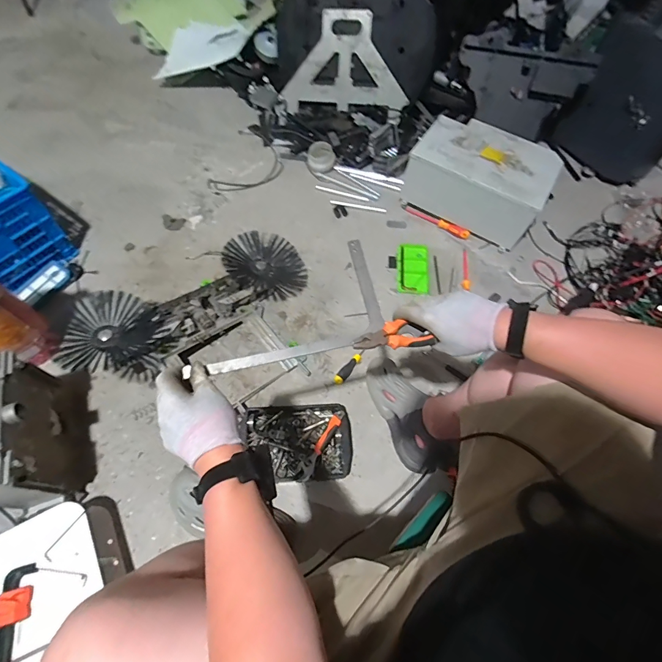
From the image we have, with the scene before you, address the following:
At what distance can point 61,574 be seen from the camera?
0.711 meters

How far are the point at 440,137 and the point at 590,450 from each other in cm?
109.9

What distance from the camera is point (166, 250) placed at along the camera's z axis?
3.971 ft

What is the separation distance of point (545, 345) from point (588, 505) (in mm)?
191

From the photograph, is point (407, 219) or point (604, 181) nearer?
point (407, 219)

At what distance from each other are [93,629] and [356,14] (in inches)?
66.84

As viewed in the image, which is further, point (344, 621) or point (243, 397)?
point (243, 397)

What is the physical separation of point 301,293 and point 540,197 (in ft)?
2.583

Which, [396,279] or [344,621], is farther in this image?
[396,279]

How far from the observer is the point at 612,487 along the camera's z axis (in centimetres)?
43.0

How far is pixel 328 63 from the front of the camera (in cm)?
134.9

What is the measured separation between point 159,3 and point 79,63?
463mm

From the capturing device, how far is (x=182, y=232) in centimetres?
125.2

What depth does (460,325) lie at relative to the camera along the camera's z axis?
51.2 cm

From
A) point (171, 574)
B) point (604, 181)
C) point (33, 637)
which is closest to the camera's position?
point (171, 574)

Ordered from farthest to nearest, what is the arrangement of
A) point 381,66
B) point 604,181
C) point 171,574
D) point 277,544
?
point 604,181
point 381,66
point 171,574
point 277,544

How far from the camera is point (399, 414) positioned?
2.912 ft

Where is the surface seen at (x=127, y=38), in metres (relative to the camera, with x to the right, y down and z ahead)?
(-1.004, -1.441, 1.817)

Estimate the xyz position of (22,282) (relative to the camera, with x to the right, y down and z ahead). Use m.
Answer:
(-0.915, -0.142, 1.092)

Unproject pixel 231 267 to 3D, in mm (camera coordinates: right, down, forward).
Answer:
(-281, -179, 1042)

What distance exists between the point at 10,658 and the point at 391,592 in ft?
2.379

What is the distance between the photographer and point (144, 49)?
1.770 m

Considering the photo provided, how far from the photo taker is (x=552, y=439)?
0.477 m
